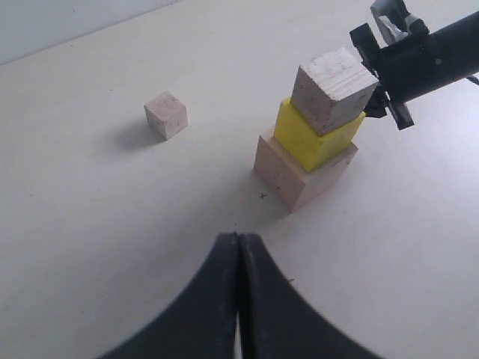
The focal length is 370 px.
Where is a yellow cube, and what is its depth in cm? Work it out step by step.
Position in the image: (311, 149)
Edges: (275, 130), (348, 144)
Span in pixels = √((348 - 275)² + (144 - 130)²) = 74 px
True span ≈ 7.9 cm
Distance from the camera = focal length · true span / span in pixels = 370 · 7.9 / 74 = 39.5 cm
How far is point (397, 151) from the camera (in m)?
0.515
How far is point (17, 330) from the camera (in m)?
0.373
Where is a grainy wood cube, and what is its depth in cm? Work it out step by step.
Position in the image: (167, 116)
Edges: (154, 98), (178, 132)
Span in pixels = √((178 - 154)² + (132 - 98)²) = 42 px
True span ≈ 5.4 cm
Distance from the camera = focal length · true span / span in pixels = 370 · 5.4 / 42 = 47.6 cm
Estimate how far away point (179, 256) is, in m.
0.421
